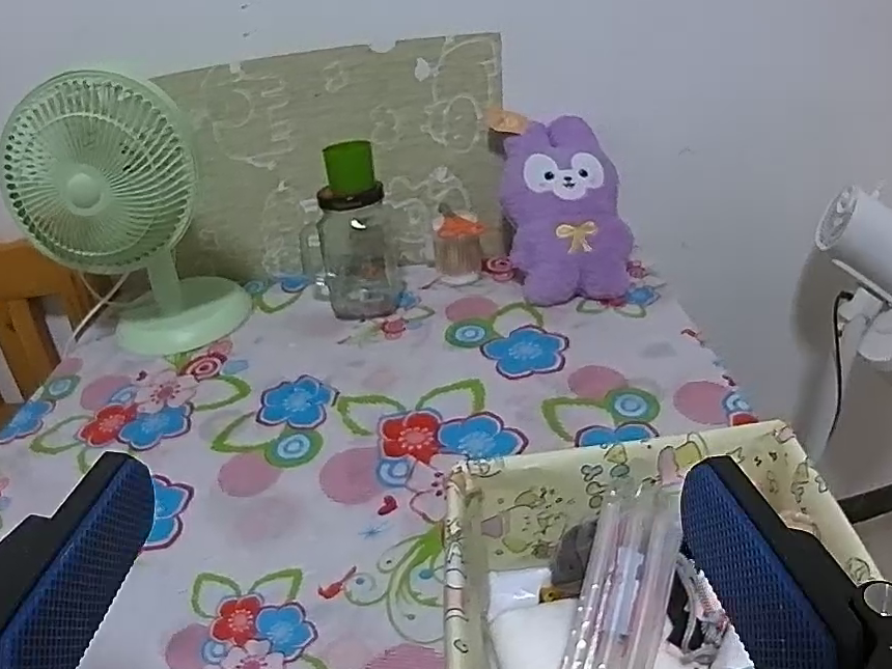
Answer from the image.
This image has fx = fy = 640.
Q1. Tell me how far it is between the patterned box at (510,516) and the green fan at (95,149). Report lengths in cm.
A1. 47.1 centimeters

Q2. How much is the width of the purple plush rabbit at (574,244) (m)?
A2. 0.119 meters

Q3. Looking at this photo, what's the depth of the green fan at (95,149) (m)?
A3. 0.529 meters

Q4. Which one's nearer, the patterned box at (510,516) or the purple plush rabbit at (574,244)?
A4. The patterned box

